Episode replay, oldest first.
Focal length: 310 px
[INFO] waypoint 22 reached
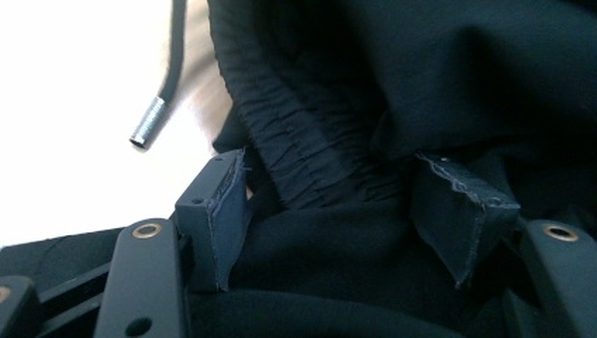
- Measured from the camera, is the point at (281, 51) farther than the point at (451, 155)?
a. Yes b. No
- a.
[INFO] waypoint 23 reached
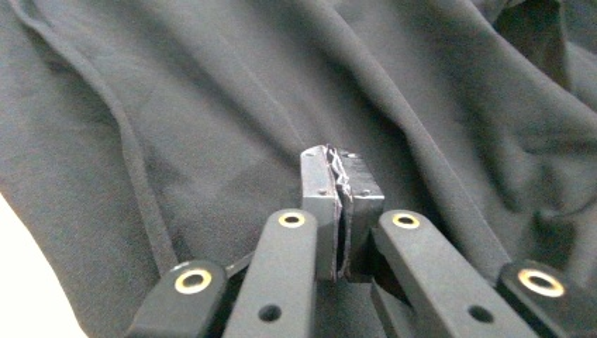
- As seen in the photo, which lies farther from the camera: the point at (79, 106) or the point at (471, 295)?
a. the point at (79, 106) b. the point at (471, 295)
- a.
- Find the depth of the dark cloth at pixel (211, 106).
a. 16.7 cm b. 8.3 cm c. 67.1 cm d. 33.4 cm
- a.
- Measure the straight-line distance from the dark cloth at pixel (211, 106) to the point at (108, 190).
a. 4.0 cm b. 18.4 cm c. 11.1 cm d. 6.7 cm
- d.
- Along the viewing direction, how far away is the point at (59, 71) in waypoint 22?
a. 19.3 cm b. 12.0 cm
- b.
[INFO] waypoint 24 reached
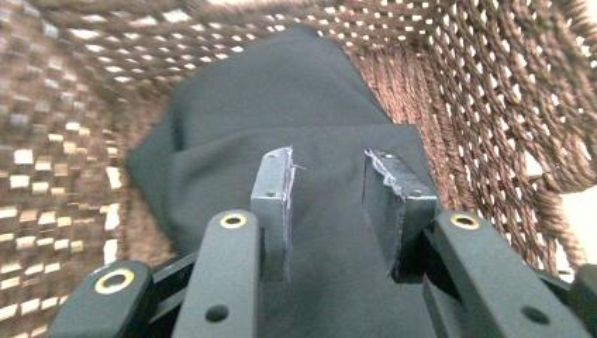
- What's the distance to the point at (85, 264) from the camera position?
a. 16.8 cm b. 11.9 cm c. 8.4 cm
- a.
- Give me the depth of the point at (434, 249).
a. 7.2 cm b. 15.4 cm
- a.
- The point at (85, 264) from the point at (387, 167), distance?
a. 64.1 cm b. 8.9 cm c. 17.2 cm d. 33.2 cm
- c.
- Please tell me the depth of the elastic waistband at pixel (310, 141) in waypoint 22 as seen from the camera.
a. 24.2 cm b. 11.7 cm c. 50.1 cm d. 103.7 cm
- b.
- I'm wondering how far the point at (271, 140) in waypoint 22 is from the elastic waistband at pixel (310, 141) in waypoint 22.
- 1.5 cm
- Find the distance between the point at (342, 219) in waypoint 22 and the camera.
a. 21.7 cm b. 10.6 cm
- b.
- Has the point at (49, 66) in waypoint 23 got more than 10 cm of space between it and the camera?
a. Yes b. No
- a.
